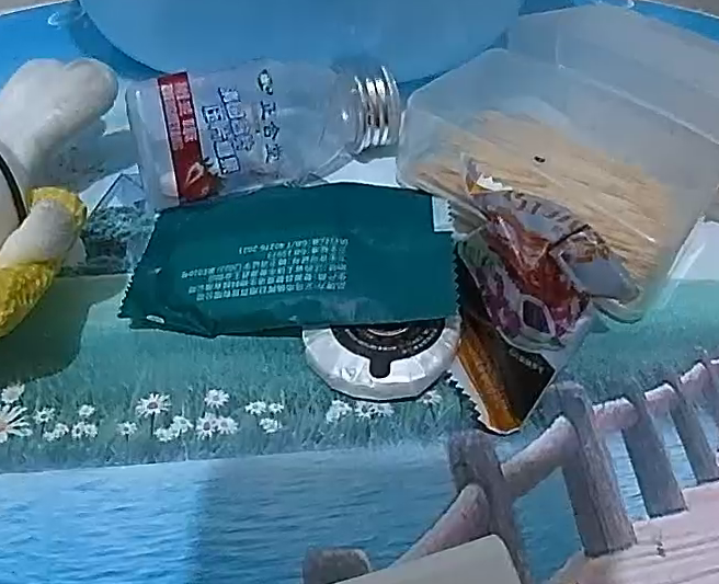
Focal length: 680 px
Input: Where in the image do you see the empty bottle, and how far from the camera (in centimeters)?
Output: (260, 125), 18.9 centimetres
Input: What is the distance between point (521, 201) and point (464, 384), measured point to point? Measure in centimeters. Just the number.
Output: 4.5
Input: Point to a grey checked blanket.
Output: no grey checked blanket in view
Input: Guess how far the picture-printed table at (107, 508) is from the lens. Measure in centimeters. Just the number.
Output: 13.5
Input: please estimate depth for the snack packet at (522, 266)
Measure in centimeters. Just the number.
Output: 14.4
